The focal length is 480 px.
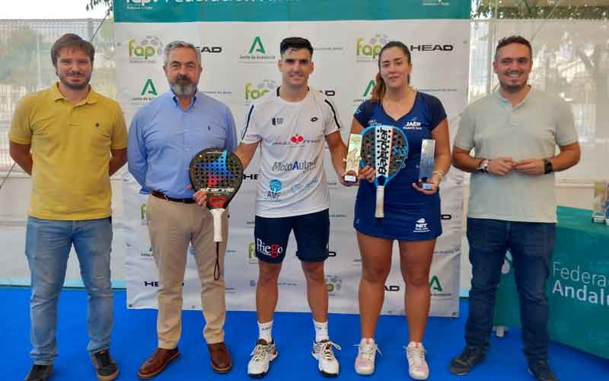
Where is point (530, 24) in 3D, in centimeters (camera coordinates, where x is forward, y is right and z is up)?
(366, 173, 127)

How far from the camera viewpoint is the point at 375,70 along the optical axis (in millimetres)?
3381

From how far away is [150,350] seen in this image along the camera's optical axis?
2.96 metres

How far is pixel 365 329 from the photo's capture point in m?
2.70

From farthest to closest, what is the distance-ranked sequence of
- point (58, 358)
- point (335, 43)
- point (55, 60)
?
point (335, 43), point (58, 358), point (55, 60)

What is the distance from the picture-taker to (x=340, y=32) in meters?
3.35

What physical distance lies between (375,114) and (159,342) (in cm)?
176

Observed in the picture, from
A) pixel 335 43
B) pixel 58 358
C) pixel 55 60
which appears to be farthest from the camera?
pixel 335 43

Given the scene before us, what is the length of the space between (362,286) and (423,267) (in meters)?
0.37

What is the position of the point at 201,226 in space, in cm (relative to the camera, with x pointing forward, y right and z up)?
(264, -57, -20)

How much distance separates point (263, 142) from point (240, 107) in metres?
1.00

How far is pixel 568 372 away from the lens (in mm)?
2699

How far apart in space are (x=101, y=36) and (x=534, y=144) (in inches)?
129

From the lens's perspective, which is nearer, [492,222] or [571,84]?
[492,222]

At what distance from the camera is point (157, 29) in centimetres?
343

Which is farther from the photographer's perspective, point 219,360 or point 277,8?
point 277,8

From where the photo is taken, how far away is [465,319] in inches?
138

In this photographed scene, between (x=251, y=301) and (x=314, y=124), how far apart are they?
1.72 meters

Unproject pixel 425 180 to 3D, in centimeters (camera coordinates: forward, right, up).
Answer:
(237, 60, 5)

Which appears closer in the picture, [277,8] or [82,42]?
[82,42]

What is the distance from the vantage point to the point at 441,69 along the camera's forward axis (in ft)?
10.9

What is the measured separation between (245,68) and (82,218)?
159 centimetres

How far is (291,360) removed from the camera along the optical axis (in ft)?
9.25
